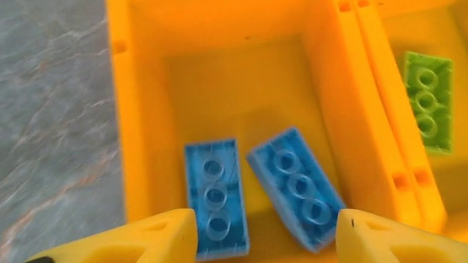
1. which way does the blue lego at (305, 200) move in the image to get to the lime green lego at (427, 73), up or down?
up
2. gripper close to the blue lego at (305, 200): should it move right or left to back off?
left
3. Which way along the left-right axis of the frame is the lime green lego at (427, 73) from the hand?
right
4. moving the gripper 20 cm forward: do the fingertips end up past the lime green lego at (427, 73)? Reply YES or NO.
YES.
